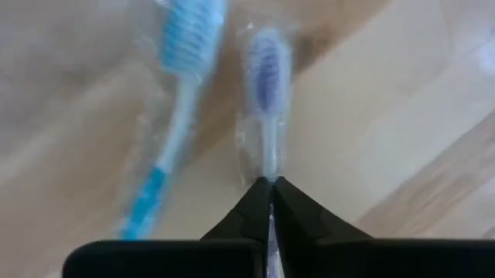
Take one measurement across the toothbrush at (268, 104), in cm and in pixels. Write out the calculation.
True size ≈ 1.5 cm
Edge pixels: (251, 104), (288, 105)
Size in pixels = √((288 − 251)² + (105 − 104)²) = 37 px
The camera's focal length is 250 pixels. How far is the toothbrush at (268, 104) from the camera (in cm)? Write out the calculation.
Distance from the camera = focal length × true size ÷ size in pixels = 250 × 1.5 ÷ 37 = 10.1 cm
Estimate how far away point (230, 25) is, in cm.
8.7
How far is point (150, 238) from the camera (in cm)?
10.6
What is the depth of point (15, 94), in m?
0.077
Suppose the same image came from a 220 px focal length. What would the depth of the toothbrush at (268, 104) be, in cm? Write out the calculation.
Distance from the camera = focal length × true size ÷ size in pixels = 220 × 1.5 ÷ 37 = 8.9 cm
